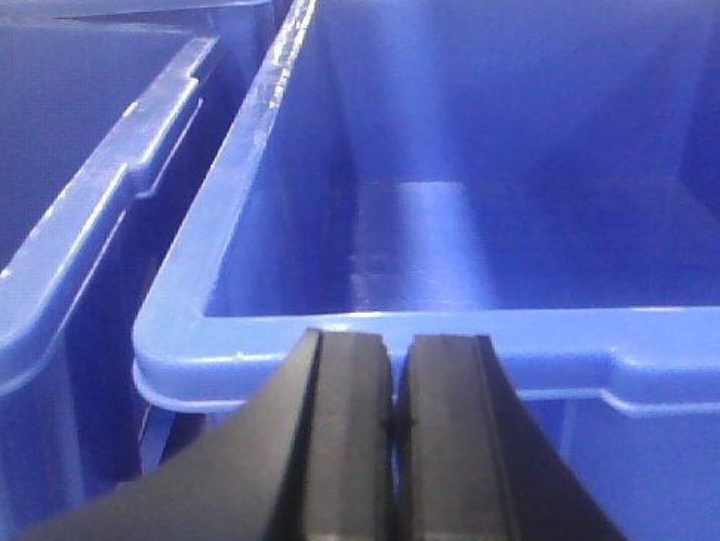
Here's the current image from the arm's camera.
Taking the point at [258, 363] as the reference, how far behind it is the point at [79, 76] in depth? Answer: 31.1 cm
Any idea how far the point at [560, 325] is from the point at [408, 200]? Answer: 43.7 cm
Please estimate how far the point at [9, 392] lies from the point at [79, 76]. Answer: 34.7 cm
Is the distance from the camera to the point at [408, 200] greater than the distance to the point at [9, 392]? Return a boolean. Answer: true
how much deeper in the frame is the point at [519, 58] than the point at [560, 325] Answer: 40.6 cm
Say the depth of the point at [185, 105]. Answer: 36.2 cm
